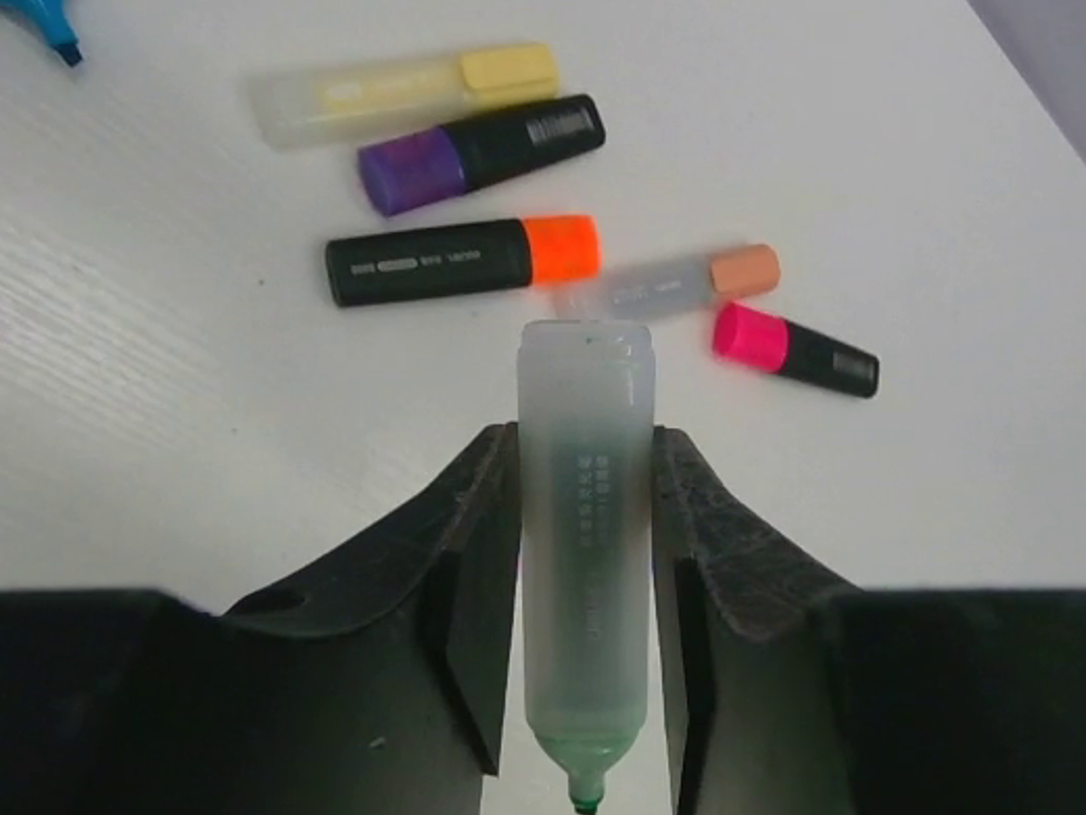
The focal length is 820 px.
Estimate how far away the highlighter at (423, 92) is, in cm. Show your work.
True size ≈ 11.3 cm
Opposite edges: (255, 114), (556, 75)
Size in the image = √((556 − 255)² + (114 − 75)²) = 304 px
Distance from the camera = focal length × true size / size in the image = 820 × 11.3 / 304 = 30.5 cm
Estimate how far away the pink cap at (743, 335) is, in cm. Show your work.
True size ≈ 3.5 cm
Opposite edges: (714, 325), (785, 349)
Size in the image = √((785 − 714)² + (349 − 325)²) = 75 px
Distance from the camera = focal length × true size / size in the image = 820 × 3.5 / 75 = 38.3 cm
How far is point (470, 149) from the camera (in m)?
0.302
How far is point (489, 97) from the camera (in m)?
0.311
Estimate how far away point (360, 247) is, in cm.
28.1
